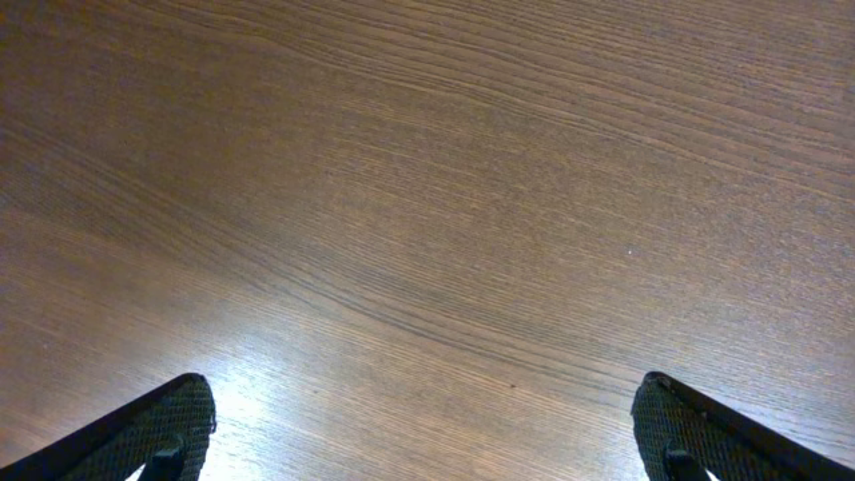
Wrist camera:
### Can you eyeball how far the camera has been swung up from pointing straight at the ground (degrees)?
13°.

